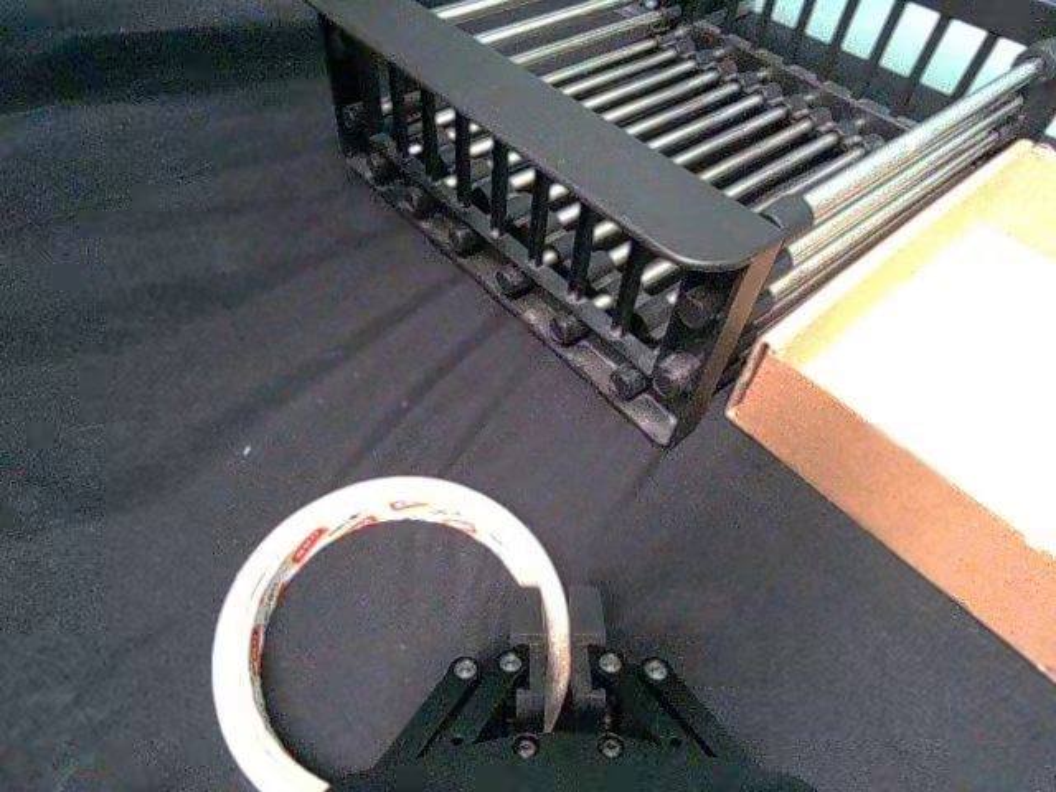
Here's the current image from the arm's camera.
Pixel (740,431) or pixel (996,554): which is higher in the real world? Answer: The one that's higher is pixel (996,554).
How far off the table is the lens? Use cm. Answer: The camera is 18.4 centimetres above the table.
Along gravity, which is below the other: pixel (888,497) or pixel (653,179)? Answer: Of pixel (888,497) and pixel (653,179), pixel (888,497) is lower.
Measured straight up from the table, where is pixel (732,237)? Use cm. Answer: Pixel (732,237) is 8.9 centimetres above the table.
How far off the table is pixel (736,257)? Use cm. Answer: Pixel (736,257) is 8.8 centimetres above the table.
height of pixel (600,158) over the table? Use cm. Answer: Measured up from the table, pixel (600,158) is at 8.9 centimetres.
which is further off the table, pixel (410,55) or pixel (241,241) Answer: Of pixel (410,55) and pixel (241,241), pixel (410,55) is higher.
